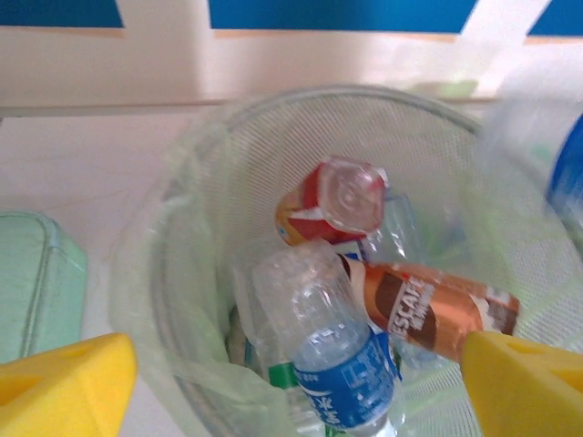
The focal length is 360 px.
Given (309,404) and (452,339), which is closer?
(452,339)

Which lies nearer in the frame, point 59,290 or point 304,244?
point 304,244

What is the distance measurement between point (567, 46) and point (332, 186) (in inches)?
26.94

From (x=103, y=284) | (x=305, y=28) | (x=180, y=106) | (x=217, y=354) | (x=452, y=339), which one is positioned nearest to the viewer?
(x=217, y=354)

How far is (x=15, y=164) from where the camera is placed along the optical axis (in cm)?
53.4

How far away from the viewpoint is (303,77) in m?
0.64

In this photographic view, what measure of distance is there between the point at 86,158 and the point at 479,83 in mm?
726

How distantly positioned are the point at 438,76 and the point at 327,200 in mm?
551

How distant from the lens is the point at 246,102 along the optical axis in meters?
0.25

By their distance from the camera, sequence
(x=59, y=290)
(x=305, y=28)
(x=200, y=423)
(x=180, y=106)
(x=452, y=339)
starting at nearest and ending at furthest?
(x=200, y=423) → (x=452, y=339) → (x=59, y=290) → (x=305, y=28) → (x=180, y=106)

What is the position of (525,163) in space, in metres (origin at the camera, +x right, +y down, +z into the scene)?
(0.164, -0.038, 0.249)

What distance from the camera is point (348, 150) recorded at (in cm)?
30.8

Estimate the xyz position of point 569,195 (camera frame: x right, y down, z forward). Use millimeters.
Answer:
(181, -15, 230)

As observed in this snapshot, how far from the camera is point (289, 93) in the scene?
0.26 m

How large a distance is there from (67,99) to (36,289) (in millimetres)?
397

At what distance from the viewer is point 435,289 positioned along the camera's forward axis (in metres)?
0.25

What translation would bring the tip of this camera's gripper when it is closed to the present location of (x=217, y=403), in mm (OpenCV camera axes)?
(-35, 47, 64)

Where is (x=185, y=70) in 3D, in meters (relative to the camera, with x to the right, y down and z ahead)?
(-0.178, -0.246, 0.595)

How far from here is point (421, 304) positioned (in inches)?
9.65

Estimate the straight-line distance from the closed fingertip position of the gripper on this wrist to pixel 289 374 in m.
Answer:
0.20

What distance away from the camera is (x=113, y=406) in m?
0.09

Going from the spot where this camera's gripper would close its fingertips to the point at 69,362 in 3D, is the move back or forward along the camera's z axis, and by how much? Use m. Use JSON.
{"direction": "back", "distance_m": 0.019}

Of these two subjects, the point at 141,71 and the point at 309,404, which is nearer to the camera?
the point at 309,404

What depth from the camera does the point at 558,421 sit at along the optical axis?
0.201ft

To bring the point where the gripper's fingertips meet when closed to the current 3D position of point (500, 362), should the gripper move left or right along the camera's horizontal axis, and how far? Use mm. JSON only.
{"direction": "right", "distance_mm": 44}

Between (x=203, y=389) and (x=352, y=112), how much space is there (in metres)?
0.22

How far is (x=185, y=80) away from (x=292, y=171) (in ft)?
1.31
